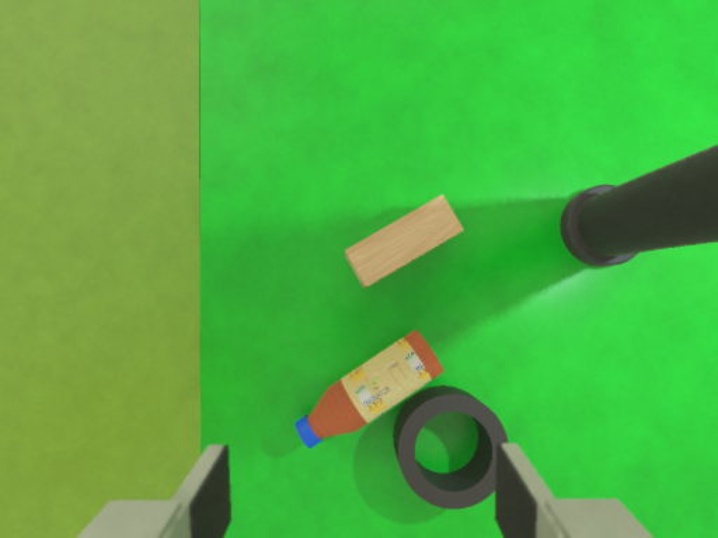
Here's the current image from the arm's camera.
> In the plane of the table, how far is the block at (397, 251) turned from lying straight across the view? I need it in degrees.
30
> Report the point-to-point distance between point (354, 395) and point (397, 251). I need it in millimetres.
147
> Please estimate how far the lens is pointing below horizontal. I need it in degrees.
85
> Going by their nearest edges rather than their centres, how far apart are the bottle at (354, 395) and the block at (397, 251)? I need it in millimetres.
64
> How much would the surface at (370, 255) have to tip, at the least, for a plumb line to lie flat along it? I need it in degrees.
90
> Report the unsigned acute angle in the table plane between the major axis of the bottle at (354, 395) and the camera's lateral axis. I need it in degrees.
33
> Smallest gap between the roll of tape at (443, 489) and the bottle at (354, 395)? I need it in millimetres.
9
